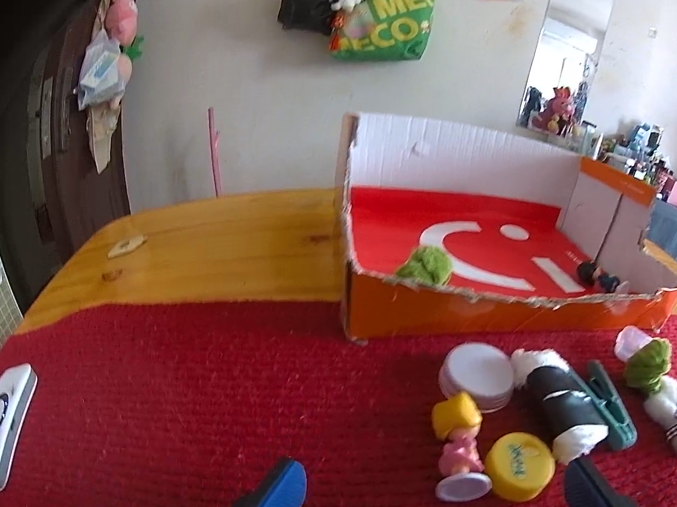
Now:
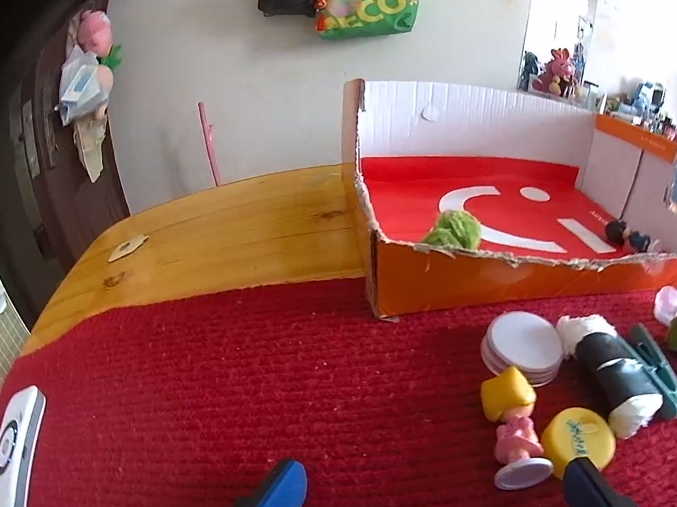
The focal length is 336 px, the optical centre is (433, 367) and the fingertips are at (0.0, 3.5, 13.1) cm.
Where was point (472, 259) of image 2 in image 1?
[434, 293]
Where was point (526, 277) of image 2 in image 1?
[488, 312]
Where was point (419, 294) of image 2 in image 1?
[386, 321]
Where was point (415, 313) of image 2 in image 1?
[383, 338]
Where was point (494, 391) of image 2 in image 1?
[443, 412]
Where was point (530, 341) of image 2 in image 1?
[483, 370]
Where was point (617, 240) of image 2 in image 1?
[587, 280]
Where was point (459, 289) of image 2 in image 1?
[423, 319]
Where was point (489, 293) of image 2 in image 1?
[452, 324]
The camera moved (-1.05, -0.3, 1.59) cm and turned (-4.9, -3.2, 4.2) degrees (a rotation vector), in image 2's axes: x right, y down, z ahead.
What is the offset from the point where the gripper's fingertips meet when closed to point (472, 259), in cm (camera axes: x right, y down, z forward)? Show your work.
In image 1: (434, 293)
Lens distortion: small
With the camera's turn undone = (434, 293) rotated by (4.9, 3.2, -4.2) degrees = (446, 262)
Shift in x = 446 - 472 = -26 px
Pixels from centre = 446 - 433 = 13 px
Depth = (focal length * move right - pixels from centre * move ahead) / shift = (336 * (-1.05) - 13 * 1.59) / (-26) = (-352.8 - 20.67) / (-26) = -373.47 / (-26) = 14.4 cm
Right of the camera ≈ 1.8 cm
Down from the camera ≈ -4.9 cm
Offset = (right, down, depth) - fingertips = (1.8, -4.9, 14.4) - (0.0, 3.5, 13.1) = (1.8, -8.4, 1.3) cm
If I closed now, would that point be between the fingertips? no
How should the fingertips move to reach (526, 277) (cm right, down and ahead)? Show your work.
In image 1: (488, 312)
Lens distortion: too large to triangulate
Estimated depth ≈ 15.8 cm
Right of the camera ≈ 4.6 cm
Down from the camera ≈ -4.5 cm
Offset = (right, down, depth) - fingertips = (4.6, -4.5, 15.8) - (0.0, 3.5, 13.1) = (4.6, -8.0, 2.7) cm
If I closed now, would that point be between the fingertips? no
